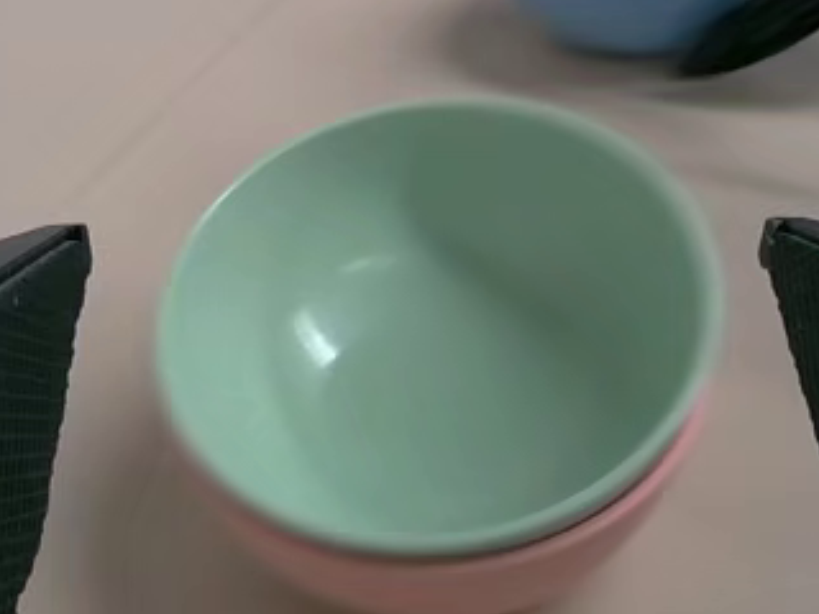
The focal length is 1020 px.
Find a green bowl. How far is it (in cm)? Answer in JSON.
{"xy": [441, 328], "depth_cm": 29.6}
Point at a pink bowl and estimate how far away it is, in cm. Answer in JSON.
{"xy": [502, 584], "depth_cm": 20.1}
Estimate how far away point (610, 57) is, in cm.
44.0
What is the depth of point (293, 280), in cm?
29.4
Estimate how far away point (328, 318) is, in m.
0.30
